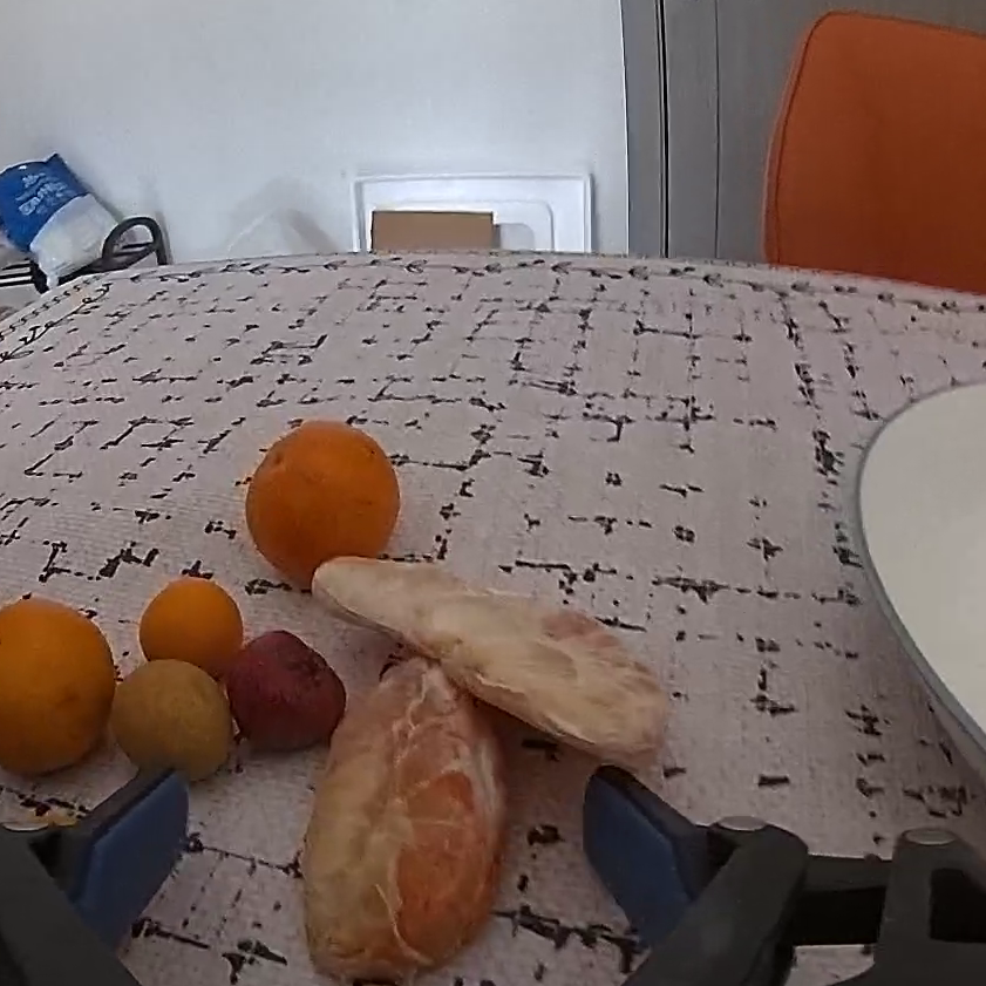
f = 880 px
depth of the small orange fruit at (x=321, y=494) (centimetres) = 21.4
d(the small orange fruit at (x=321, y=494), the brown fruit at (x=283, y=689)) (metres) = 0.058
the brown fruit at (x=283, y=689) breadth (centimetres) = 2.3
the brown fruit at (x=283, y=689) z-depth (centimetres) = 17.5
